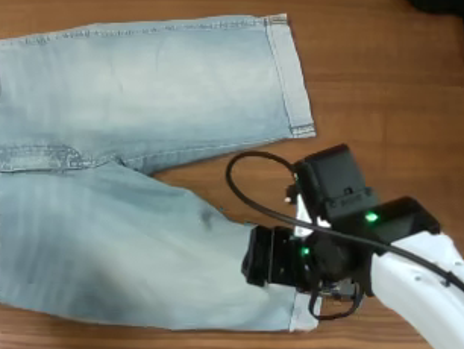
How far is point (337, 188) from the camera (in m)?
0.654
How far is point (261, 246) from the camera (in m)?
0.776
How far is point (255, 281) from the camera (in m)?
0.772
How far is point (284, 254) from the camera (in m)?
0.758
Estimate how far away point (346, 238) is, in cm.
60.0
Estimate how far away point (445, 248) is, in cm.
55.4
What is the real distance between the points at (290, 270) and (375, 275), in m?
0.180
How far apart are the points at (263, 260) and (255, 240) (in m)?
0.023
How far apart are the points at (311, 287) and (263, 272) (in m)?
0.055
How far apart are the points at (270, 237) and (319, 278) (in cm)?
7.4
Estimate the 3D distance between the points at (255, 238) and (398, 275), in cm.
24.0
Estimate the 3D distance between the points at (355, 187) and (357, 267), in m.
0.088
